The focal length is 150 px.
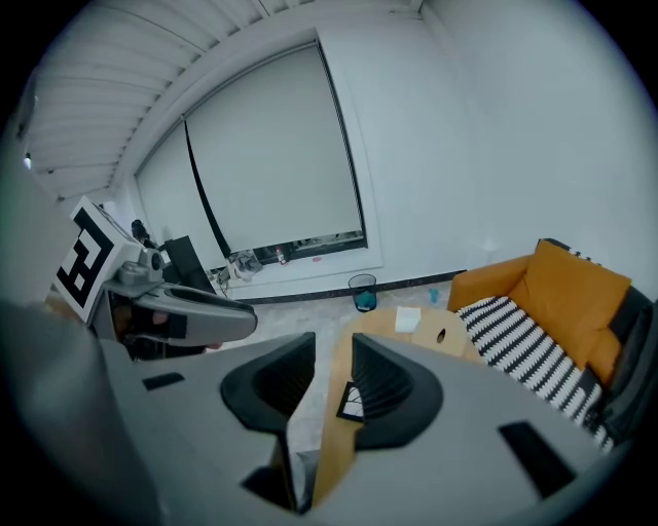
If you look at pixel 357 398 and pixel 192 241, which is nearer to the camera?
pixel 357 398

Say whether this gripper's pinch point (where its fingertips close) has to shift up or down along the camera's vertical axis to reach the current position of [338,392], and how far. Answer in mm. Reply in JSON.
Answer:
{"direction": "down", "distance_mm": 344}

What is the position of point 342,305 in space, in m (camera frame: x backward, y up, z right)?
(-1.412, -0.432, 0.097)

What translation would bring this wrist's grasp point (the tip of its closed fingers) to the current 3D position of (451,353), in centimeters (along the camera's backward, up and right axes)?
(-20.3, -19.7, 32.2)

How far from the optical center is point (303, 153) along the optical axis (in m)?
1.19

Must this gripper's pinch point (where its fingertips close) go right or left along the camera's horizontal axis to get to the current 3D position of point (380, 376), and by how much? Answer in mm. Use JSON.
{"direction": "right", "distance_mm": 34}

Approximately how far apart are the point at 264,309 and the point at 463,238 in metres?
2.11

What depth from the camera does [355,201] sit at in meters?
1.29

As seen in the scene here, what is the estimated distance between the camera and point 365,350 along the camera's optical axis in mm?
88

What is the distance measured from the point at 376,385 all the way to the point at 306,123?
1625 millimetres

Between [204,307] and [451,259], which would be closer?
[204,307]

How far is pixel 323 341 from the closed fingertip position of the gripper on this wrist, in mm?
1129

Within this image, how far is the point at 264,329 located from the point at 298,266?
0.71 m

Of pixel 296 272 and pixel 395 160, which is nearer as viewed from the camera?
pixel 395 160

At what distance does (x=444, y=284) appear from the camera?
1276 millimetres

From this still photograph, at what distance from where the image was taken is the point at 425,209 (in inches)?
42.41

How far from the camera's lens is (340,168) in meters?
1.20

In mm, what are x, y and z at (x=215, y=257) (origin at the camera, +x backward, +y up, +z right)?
(-1765, 32, -1560)

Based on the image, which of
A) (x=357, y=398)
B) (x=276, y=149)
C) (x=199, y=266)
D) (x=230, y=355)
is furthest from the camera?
(x=199, y=266)

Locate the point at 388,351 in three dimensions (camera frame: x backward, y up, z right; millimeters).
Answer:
(-74, -51, 30)

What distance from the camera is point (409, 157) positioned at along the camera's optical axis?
3.107ft

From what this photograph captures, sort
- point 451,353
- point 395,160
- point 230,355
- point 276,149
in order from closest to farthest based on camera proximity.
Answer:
point 230,355, point 451,353, point 395,160, point 276,149

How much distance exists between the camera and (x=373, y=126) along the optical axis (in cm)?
90.1

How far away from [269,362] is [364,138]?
1319 millimetres

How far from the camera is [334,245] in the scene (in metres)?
1.69

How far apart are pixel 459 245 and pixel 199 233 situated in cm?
291.5

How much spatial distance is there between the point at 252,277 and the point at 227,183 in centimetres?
108.4
